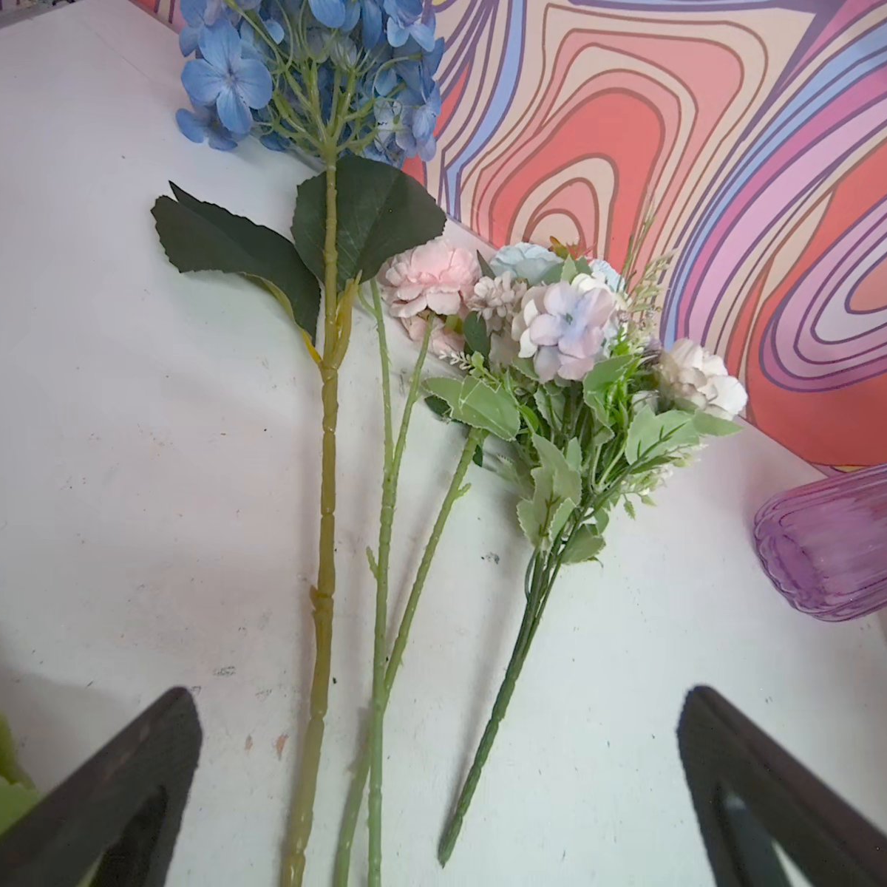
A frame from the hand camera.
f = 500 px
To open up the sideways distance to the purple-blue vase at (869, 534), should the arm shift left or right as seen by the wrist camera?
left
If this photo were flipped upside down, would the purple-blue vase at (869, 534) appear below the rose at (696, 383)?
no
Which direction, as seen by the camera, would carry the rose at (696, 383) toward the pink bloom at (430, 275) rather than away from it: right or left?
left
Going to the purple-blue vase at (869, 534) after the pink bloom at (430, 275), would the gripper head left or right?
right
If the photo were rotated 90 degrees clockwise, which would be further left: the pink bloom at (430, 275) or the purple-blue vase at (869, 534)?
the purple-blue vase
